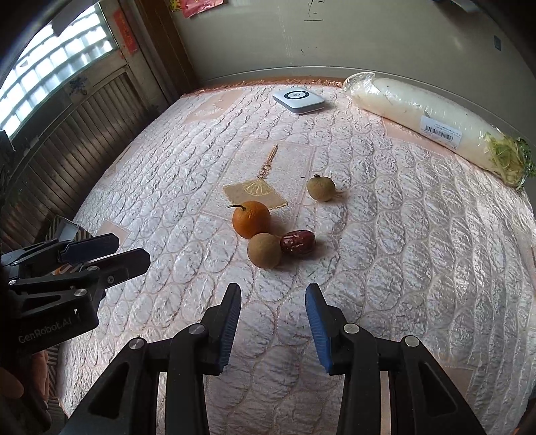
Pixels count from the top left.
(1) With the gripper opened to 40 mm, will the tan round fruit at (x=263, y=247) fit between the fingers? Return a boolean.
Solution: true
(2) the red date at (x=300, y=242), width
Measure in millimetres.
Solution: roughly 27 mm
(3) How far is the red date at (x=300, y=242) away from the orange at (x=252, y=215)? Measure in millimetres.
Solution: Approximately 43 mm.
